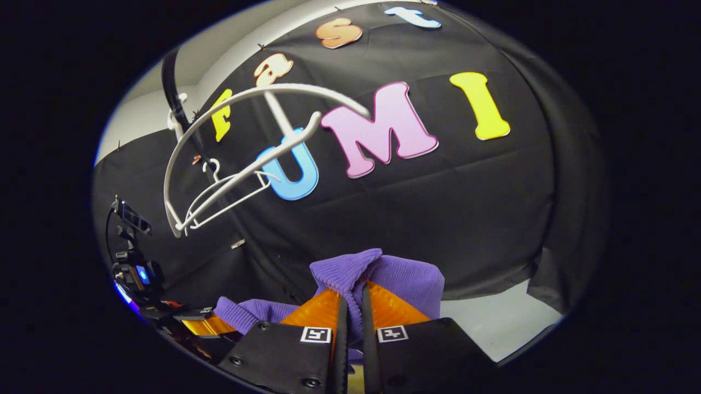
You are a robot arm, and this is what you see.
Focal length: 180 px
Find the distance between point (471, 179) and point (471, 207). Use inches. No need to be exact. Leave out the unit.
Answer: 5
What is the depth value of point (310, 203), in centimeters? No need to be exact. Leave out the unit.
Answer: 73
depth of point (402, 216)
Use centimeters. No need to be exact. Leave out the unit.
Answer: 63
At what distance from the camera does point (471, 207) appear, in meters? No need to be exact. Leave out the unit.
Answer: 0.52
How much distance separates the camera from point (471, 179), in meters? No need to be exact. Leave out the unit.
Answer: 0.48
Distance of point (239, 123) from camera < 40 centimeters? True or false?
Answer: false
